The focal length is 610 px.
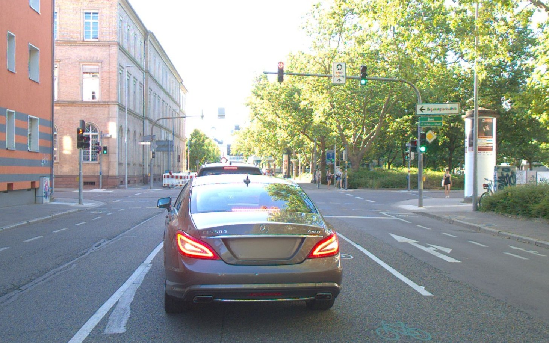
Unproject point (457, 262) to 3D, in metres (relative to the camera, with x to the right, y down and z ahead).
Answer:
(3.17, 1.50, 10.67)

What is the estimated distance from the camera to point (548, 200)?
59.0 feet

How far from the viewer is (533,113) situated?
1817 centimetres

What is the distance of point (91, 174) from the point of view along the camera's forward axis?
143 ft

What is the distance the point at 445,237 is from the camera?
15.2 m

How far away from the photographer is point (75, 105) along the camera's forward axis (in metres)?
43.5

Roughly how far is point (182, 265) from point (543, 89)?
15.8 m

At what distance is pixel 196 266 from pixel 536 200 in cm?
1630

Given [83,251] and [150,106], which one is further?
[150,106]

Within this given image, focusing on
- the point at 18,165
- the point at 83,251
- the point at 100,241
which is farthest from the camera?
the point at 18,165

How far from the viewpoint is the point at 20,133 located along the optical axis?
901 inches

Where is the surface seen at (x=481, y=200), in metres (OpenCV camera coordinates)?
(7.77, 1.03, 23.07)

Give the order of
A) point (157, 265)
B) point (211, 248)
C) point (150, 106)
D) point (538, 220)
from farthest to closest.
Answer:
point (150, 106), point (538, 220), point (157, 265), point (211, 248)

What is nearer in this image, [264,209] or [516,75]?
[264,209]

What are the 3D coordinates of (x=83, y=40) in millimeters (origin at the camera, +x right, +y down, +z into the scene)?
(-13874, -9124, 43648)

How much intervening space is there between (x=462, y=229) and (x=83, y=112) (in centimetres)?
3290

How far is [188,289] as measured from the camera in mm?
5659

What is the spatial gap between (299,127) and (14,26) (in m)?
47.5

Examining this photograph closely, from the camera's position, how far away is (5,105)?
69.9 feet

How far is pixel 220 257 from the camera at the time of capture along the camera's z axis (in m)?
5.62

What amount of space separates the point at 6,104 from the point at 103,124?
73.6 feet

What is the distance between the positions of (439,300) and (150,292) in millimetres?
3519

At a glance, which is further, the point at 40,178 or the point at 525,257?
the point at 40,178
